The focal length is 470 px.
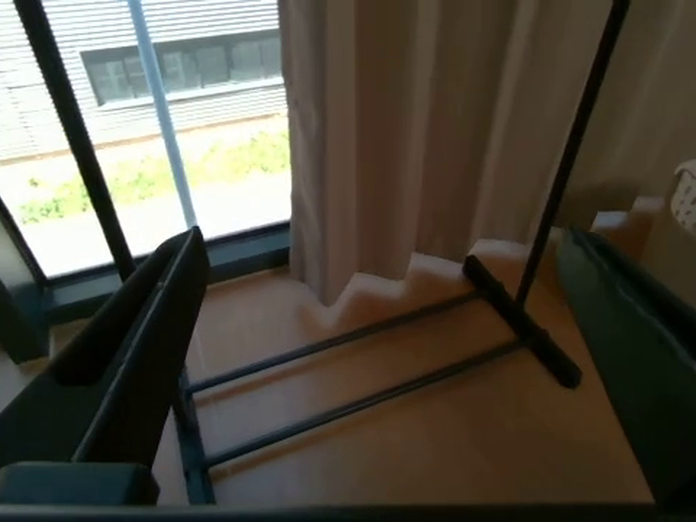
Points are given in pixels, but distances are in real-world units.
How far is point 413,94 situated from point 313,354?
55.9cm

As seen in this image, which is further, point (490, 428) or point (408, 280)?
point (408, 280)

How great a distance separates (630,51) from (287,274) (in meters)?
0.917

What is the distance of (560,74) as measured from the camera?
982 mm

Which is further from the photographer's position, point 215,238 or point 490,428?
point 215,238

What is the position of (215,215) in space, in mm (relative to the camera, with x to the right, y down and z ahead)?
(-324, -112, 1158)

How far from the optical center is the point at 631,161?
4.062ft

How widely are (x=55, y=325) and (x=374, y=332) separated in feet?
2.332

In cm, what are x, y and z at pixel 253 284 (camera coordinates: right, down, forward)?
(-23.2, 5.8, 116.5)

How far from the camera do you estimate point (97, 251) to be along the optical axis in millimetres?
1097

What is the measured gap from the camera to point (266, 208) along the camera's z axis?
3.968 feet

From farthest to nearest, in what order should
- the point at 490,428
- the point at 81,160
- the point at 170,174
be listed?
the point at 170,174, the point at 490,428, the point at 81,160

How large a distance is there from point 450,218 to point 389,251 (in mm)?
175

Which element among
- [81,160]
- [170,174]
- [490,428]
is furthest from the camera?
[170,174]

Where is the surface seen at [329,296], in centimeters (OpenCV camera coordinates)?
(-3.9, 7.8, 104.7)

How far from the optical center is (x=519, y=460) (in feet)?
2.730

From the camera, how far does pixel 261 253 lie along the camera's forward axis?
1.160 m

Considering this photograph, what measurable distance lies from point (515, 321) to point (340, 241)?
437 mm

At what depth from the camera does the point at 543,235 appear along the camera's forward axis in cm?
92.0

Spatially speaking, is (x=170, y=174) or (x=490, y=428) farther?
(x=170, y=174)

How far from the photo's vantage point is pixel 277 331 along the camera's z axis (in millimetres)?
1051

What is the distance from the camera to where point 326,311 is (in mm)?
1105

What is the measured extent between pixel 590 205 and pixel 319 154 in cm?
79.9
